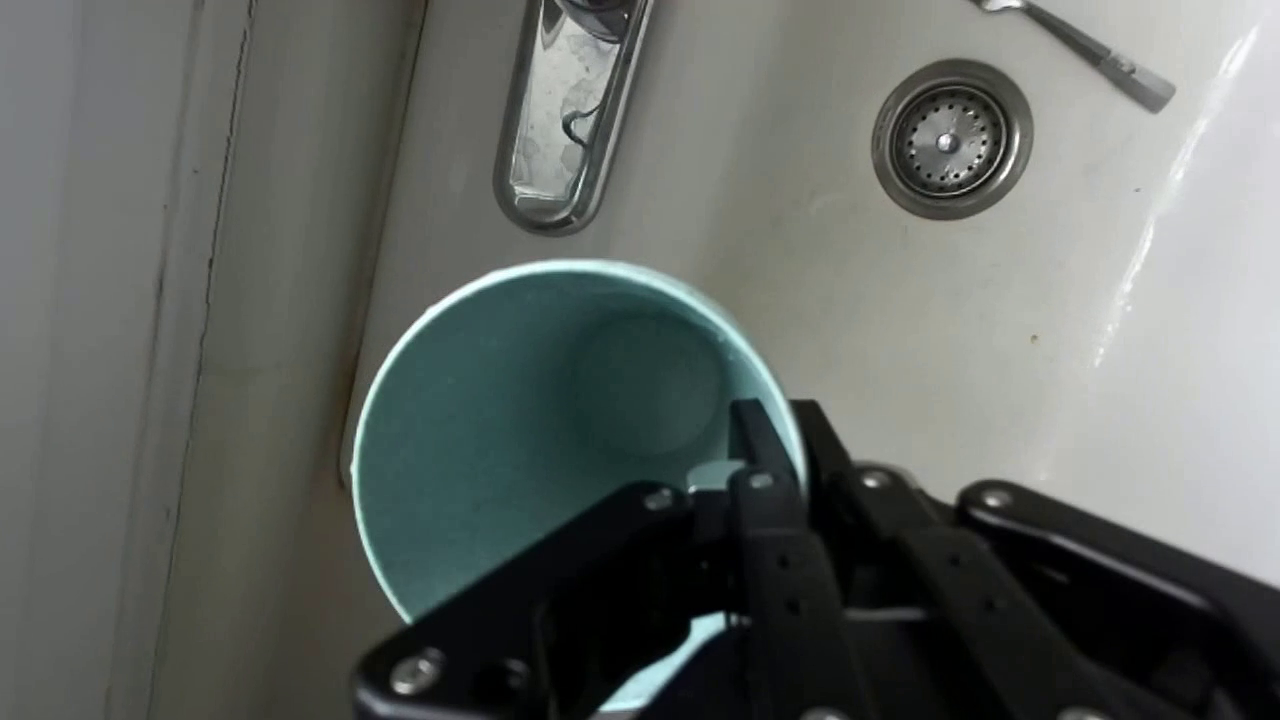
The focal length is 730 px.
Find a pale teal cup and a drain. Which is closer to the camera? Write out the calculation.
Pale teal cup: pixel (557, 383), depth ≈ 24.1 cm
Drain: pixel (953, 123), depth ≈ 54.8 cm
Depths: 24.1 < 54.8
Closer: pale teal cup
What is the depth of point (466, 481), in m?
0.195
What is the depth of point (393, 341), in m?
0.409
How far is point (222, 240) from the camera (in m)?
0.318
